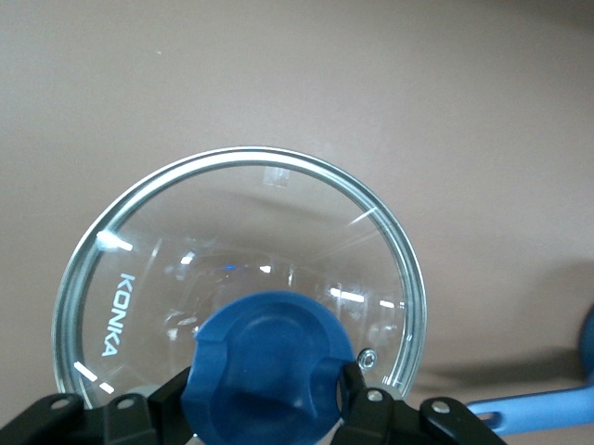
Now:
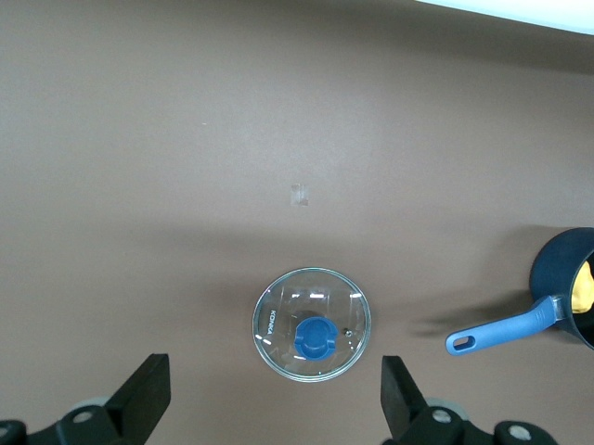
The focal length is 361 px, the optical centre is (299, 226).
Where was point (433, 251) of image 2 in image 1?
[453, 278]
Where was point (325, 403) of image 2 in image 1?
out of view
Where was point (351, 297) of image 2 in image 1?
hidden
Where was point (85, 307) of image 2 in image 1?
out of view
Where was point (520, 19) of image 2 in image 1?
out of view
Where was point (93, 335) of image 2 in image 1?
out of view
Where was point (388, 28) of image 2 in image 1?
out of view
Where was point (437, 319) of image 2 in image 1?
[446, 372]
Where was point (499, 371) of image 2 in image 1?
out of view
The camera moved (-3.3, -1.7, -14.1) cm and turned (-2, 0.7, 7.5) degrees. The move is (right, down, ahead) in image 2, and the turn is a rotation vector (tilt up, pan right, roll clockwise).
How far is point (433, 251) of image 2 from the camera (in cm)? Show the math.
In image 1: (453, 278)
Lens distortion: small
Without the rotation = (453, 278) rotated by (2, -0.7, -7.5) degrees = (452, 245)
Disparity in x = 452 − 433 = 19 px
Pixels from centre = 452 − 299 = 153 px
Depth = (focal length × move right − pixels from centre × move ahead) / disparity = (361 × (-3.3) − 153 × (-14.1)) / 19 = (-1191.3 − (-2157.3)) / 19 = 966 / 19 = 50.8 cm
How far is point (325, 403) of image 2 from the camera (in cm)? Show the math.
In image 1: out of view, so can't triangulate
Depth ≈ 53.6 cm
